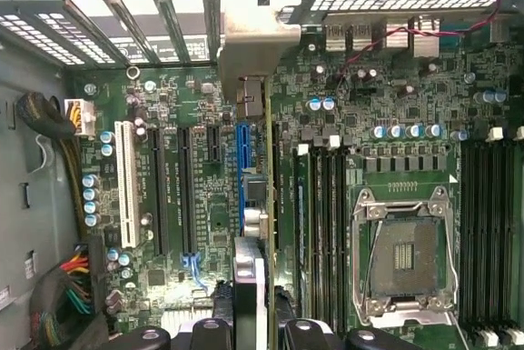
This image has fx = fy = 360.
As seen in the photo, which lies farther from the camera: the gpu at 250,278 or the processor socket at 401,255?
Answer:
the processor socket
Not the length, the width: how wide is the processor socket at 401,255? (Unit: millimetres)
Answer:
~74 millimetres
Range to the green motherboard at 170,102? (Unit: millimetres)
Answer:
~251 millimetres
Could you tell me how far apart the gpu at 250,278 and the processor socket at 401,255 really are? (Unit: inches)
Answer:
~7.0 inches
